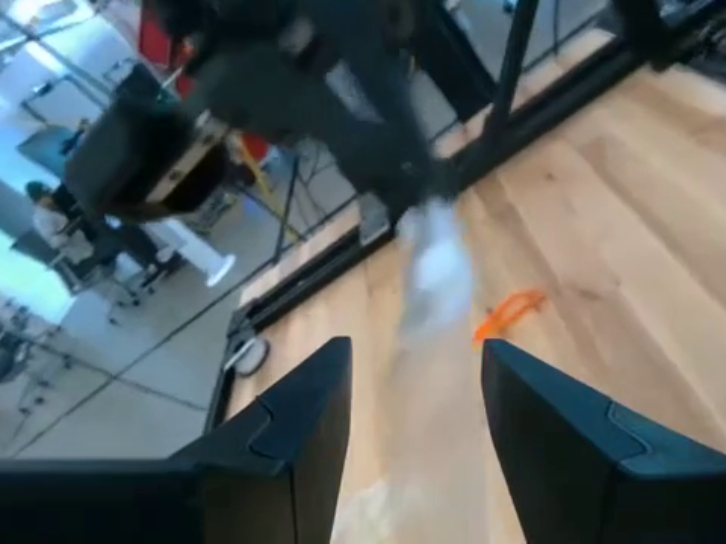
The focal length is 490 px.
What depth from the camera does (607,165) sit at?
1.678ft

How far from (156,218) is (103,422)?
3852mm

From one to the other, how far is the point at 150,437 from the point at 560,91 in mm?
2842

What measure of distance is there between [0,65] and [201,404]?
3.733 meters

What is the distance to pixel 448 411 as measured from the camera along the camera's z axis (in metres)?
0.445

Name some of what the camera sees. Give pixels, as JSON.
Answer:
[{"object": "bag", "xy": [430, 275]}]

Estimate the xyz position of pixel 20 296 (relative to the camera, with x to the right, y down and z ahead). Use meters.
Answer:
(-3.343, 0.245, 4.855)

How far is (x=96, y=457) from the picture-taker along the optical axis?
10.264 feet

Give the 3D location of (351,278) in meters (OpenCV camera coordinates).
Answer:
(-0.016, 0.010, 0.726)

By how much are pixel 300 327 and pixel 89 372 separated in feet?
15.139

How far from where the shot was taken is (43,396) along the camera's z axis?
5103 millimetres

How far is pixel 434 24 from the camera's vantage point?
922 millimetres

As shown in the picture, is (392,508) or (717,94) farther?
(717,94)

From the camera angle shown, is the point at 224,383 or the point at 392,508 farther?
the point at 224,383

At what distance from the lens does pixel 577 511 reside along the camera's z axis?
0.066 metres

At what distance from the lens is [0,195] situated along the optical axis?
4.558m

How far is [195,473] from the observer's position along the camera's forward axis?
3.5 centimetres
